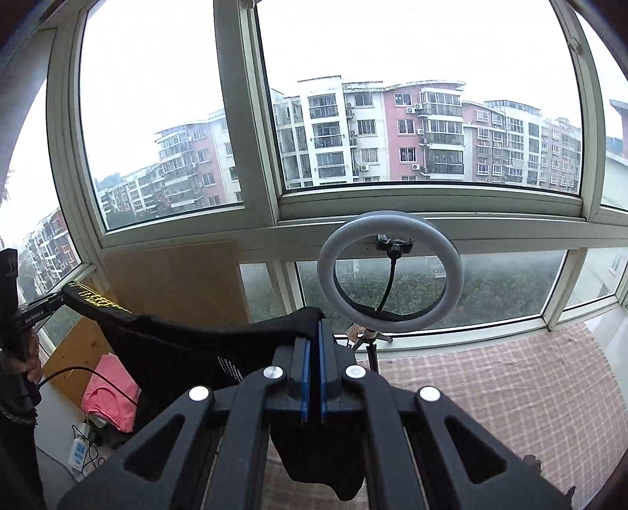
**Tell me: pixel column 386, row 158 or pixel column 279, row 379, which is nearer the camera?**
pixel column 279, row 379

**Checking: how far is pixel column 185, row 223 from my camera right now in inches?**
19.8 inches

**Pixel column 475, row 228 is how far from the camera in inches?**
15.5 inches

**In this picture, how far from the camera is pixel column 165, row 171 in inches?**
19.5 inches

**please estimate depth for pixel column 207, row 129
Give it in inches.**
17.1 inches

